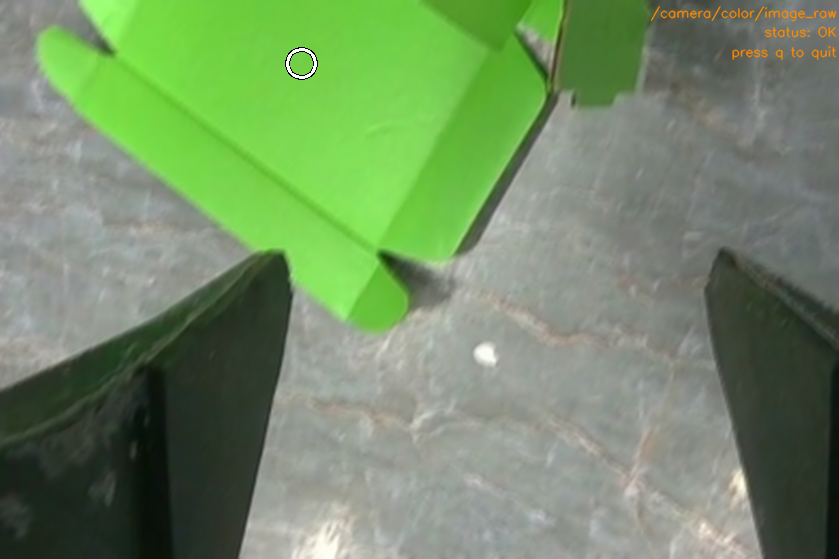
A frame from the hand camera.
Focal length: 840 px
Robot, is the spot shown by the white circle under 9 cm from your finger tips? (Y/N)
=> N
